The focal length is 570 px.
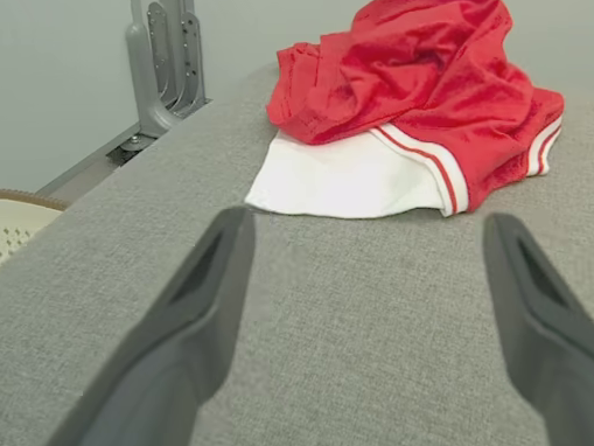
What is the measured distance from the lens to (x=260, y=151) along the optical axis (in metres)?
0.38

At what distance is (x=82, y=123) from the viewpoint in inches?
32.70

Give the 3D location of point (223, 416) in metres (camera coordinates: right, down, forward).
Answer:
(-0.029, 0.078, 0.237)

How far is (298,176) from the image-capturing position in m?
0.35

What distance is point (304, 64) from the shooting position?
474 mm

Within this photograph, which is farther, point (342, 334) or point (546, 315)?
point (342, 334)

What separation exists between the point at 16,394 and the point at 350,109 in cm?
25.4

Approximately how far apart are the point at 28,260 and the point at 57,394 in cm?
9.2

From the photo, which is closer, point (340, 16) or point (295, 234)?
point (295, 234)

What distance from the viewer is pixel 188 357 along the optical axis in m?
0.08

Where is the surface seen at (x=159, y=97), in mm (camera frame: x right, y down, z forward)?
(-221, -204, 934)

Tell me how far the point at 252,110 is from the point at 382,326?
0.23 m

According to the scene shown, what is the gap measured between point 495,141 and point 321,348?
165 millimetres

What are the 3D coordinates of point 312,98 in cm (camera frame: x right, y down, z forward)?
(1.2, -9.3, 42.0)

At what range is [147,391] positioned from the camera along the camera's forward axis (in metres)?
0.07

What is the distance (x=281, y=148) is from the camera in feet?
1.21

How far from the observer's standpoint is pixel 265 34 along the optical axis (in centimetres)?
92.6

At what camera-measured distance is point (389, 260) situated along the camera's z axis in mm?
292

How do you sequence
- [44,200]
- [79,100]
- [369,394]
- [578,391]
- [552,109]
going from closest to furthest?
[578,391], [369,394], [552,109], [44,200], [79,100]

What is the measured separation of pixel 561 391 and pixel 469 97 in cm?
31.9

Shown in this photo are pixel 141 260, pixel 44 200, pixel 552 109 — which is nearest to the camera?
pixel 141 260

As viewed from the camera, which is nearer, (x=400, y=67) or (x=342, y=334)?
(x=342, y=334)

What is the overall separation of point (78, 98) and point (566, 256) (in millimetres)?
708
